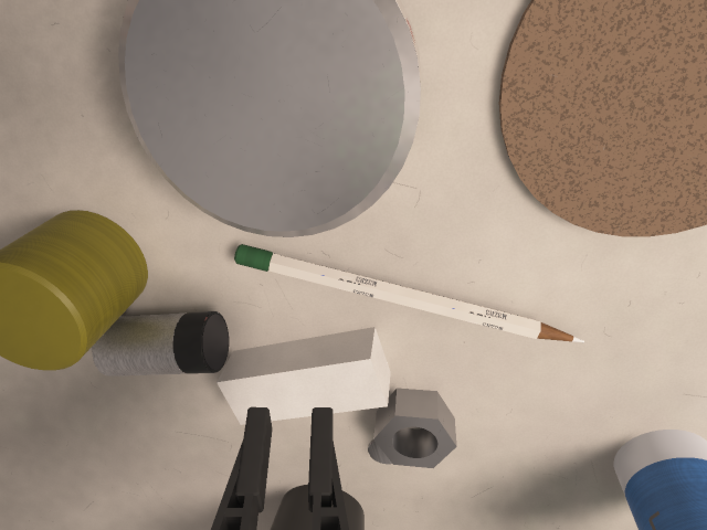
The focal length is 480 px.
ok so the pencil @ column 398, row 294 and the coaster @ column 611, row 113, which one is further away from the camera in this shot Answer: the pencil
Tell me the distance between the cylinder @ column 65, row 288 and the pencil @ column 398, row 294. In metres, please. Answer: 0.117 meters
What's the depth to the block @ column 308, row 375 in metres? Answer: 0.196 meters
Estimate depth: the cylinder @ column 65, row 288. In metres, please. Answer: 0.161 meters
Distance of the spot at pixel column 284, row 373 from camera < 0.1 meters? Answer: no
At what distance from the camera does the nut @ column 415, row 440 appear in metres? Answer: 0.227 meters
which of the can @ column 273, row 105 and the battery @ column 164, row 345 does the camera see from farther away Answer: the battery
